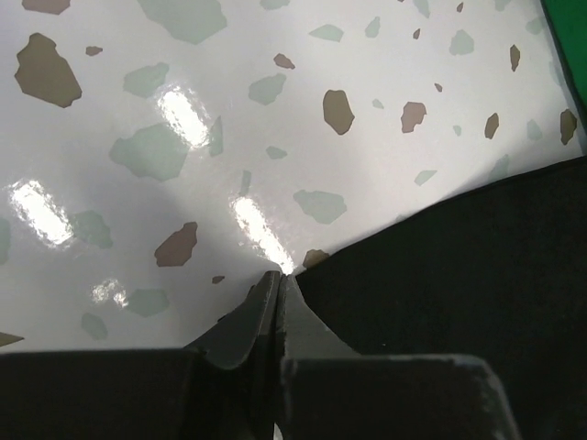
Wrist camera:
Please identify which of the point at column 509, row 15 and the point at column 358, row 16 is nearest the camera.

point at column 358, row 16

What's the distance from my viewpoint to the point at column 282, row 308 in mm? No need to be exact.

105

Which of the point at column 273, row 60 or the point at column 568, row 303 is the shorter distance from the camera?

point at column 273, row 60

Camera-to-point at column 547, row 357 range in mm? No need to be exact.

188

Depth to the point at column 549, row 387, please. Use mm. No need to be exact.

188

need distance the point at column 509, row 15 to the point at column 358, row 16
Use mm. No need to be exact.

89

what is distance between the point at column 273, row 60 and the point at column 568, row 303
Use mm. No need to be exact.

196

